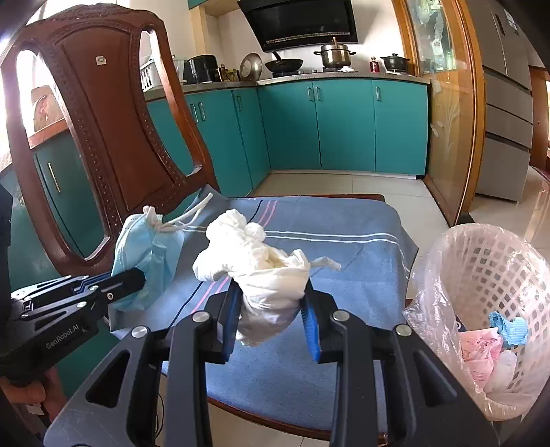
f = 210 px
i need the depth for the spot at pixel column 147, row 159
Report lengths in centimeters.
Approx. 33.6 centimeters.
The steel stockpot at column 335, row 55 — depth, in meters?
Approx. 1.183 meters.
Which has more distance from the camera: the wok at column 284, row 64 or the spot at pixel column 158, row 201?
The wok at column 284, row 64.
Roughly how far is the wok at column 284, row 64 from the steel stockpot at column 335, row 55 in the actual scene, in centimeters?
Approx. 40.5 centimeters.
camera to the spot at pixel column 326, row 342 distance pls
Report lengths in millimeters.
Approx. 66 millimeters.
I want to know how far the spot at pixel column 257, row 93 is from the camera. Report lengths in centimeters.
Approx. 138.0 centimeters.
